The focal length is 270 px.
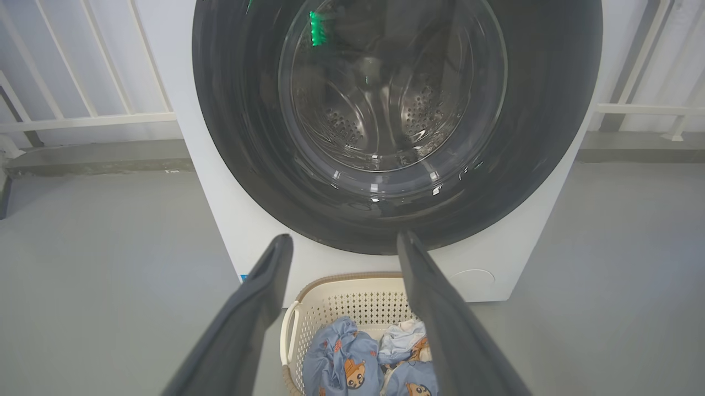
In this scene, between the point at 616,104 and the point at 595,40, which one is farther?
the point at 616,104

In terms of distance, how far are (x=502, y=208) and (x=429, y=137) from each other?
153 mm

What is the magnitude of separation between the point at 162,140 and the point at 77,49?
42.3cm

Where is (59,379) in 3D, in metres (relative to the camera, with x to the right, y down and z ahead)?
(-0.563, 0.365, 0.487)

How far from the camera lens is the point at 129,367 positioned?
20.26 inches

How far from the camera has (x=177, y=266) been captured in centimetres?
73.7

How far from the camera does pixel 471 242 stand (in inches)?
19.62

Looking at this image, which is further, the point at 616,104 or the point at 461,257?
the point at 616,104

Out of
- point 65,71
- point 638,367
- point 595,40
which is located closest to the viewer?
point 595,40

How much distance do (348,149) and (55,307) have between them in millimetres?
813

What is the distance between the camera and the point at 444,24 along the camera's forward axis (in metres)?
0.334

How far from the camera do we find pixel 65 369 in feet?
1.651

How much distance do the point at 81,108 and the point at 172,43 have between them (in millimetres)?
1129

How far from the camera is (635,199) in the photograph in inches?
37.13

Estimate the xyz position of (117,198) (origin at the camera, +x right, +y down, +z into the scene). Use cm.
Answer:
(-87.7, 2.5, 100.5)

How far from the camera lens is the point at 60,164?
1087mm

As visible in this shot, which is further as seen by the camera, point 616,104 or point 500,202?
point 616,104

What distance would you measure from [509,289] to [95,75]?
150.5 cm

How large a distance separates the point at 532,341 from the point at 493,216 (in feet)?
1.082

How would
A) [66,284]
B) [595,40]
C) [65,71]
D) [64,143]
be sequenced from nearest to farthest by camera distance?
[595,40] < [66,284] < [65,71] < [64,143]

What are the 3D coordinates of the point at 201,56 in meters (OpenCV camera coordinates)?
(-0.168, -0.154, 0.306)

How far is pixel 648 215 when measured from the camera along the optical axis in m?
0.864

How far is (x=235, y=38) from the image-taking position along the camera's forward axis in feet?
0.977
